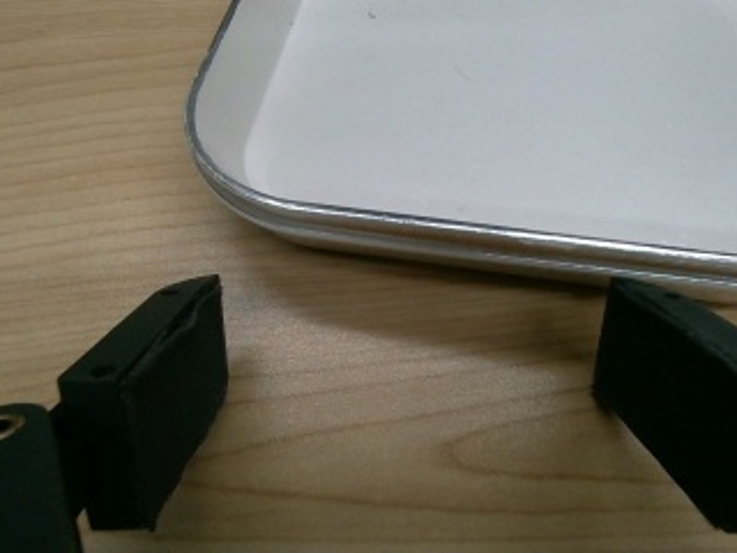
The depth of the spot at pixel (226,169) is 4.6 inches.
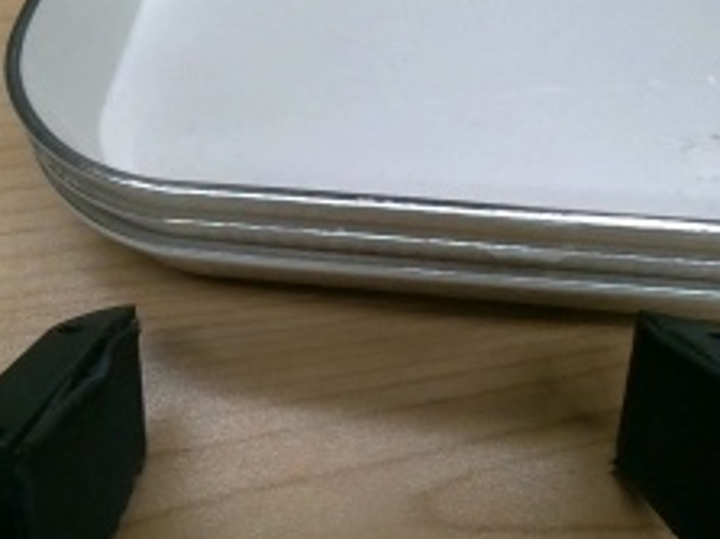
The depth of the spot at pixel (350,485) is 3.9 inches.
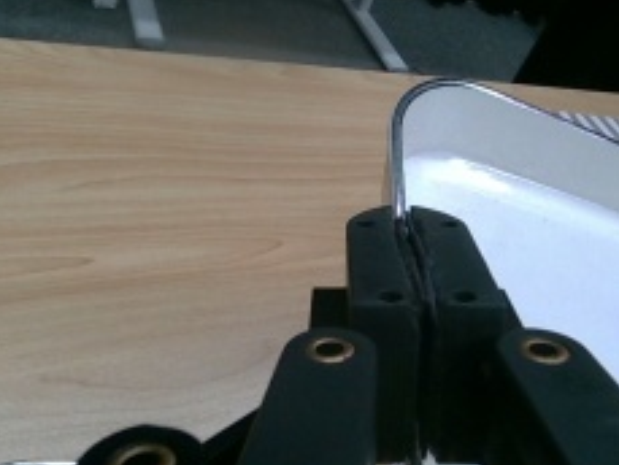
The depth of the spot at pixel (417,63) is 73.6 inches.
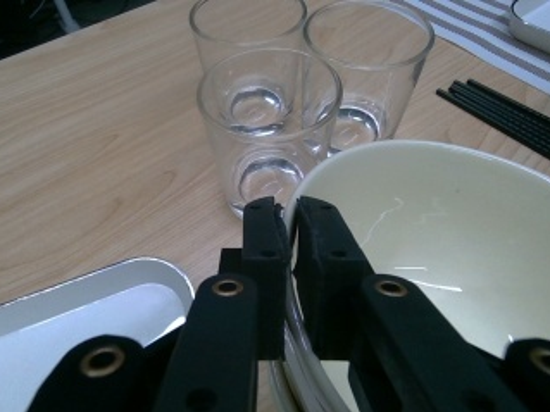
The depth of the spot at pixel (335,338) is 3.0 inches.
